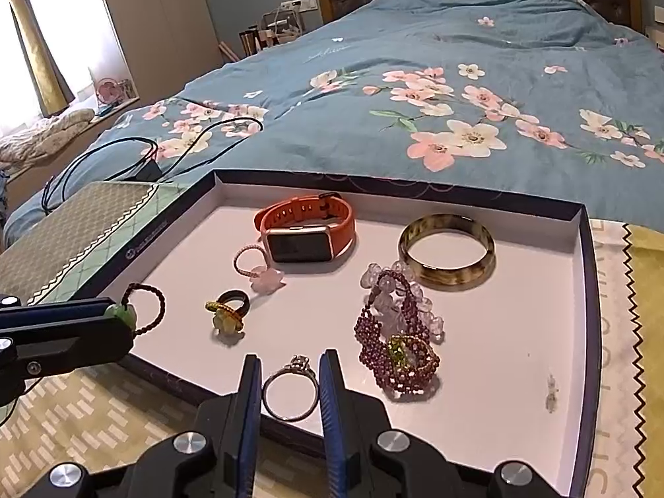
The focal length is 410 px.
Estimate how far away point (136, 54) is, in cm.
216.6
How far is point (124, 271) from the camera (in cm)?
28.4
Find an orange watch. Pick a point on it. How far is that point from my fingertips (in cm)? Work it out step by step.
Where the fingertips would meet: pixel (290, 379), depth ≈ 12.9 cm
Orange watch: pixel (290, 240), depth ≈ 26.0 cm
Ahead = object depth - fingertip depth = 26.0 - 12.9 = 13.1 cm
Right of the fingertips ≈ 0.1 cm
Down from the fingertips ≈ -5.4 cm
Distance = √(ahead² + right² + down²) = √(13.1² + 0.1² + (-5.4)²) = 14.2 cm
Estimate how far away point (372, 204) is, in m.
0.287
